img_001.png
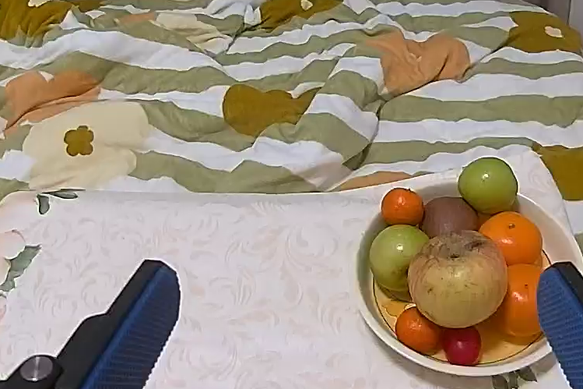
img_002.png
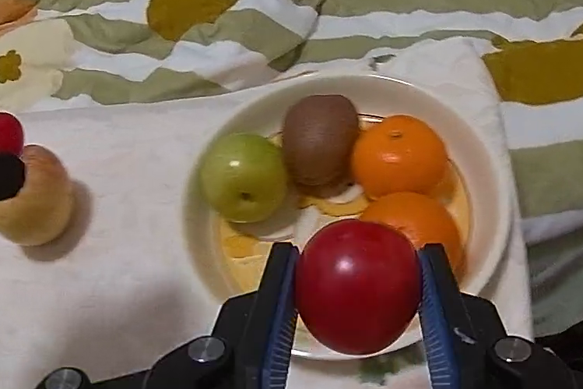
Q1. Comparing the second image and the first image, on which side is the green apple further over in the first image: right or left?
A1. Right

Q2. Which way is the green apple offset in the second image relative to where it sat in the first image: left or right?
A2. Left

